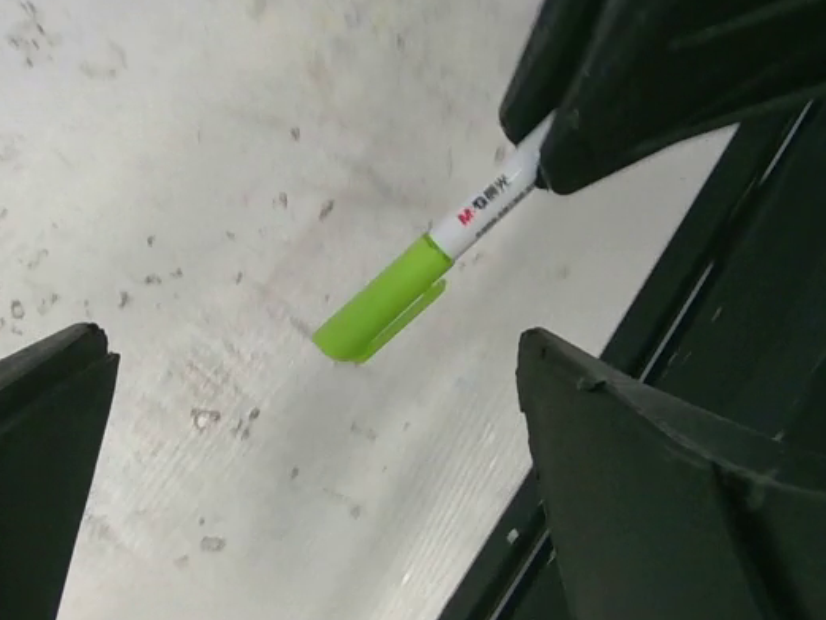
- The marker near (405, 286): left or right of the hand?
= right
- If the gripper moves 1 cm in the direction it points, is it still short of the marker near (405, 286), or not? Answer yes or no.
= Yes.
